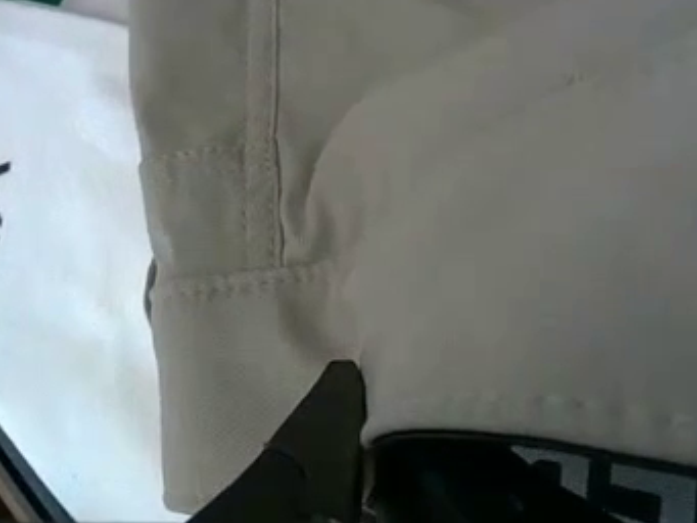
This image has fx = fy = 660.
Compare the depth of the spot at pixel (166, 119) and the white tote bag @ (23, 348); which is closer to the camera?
The spot at pixel (166, 119).

